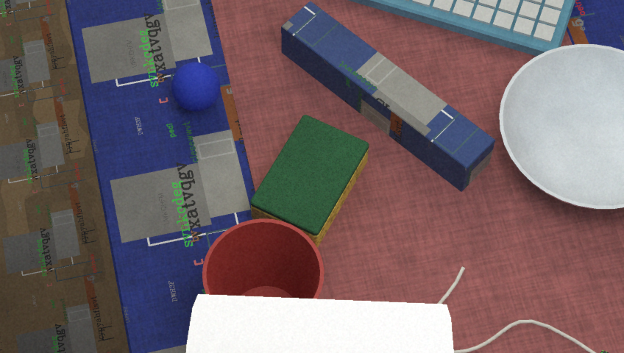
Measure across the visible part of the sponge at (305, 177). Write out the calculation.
True span ≈ 6.7 cm
Opposite edges: (275, 160), (344, 200)
Span in pixels = sqrt((344 - 275)^2 + (200 - 160)^2) = 80 px
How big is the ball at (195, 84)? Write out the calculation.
True span ≈ 4.1 cm
Opposite edges: (195, 62), (195, 110)
Span in pixels = 110 - 62 = 48 px
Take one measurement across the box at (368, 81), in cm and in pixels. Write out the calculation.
True span ≈ 21.4 cm
Opposite edges: (289, 20), (483, 169)
Span in pixels = sqrt((483 - 289)^2 + (169 - 20)^2) = 245 px
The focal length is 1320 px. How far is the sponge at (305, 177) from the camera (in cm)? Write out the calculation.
Depth = focal length * true span / span in pixels = 1320 * 6.7 / 80 = 110.5 cm
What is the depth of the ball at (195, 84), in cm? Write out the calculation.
Depth = focal length * true span / span in pixels = 1320 * 4.1 / 48 = 112.7 cm
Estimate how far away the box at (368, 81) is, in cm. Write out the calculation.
Depth = focal length * true span / span in pixels = 1320 * 21.4 / 245 = 115.3 cm
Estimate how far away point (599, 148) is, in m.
1.14
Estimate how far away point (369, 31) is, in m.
1.21
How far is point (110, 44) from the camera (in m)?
1.20
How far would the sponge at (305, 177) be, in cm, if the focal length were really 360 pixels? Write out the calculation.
Depth = focal length * true span / span in pixels = 360 * 6.7 / 80 = 30.1 cm
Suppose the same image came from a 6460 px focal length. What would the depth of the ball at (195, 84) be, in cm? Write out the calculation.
Depth = focal length * true span / span in pixels = 6460 * 4.1 / 48 = 551.8 cm
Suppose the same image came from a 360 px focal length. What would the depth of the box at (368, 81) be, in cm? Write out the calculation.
Depth = focal length * true span / span in pixels = 360 * 21.4 / 245 = 31.4 cm
